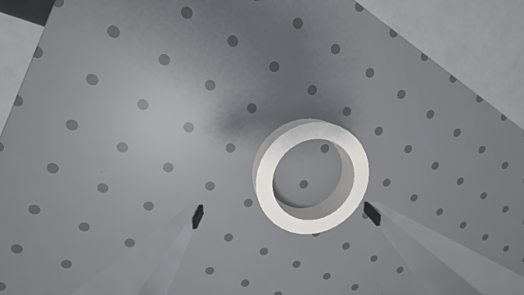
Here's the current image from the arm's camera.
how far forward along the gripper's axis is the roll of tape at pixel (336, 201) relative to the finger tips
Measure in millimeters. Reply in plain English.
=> For the fingertips to be even with the roll of tape at pixel (336, 201), the arm must advance 119 millimeters.
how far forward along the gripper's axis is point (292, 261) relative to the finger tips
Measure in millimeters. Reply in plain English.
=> For the fingertips to be even with point (292, 261), the arm must advance 128 millimeters.
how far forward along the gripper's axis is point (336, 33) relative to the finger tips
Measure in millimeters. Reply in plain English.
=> For the fingertips to be even with point (336, 33), the arm must advance 126 millimeters.
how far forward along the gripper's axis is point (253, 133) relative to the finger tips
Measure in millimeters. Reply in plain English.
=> For the fingertips to be even with point (253, 133), the arm must advance 117 millimeters.
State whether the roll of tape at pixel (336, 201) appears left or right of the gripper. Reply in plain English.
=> The roll of tape at pixel (336, 201) lies to the gripper's right.
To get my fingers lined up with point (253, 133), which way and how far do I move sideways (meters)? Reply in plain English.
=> The horizontal offset in the image from the tool tip to point (253, 133) is 0.017 meters left.
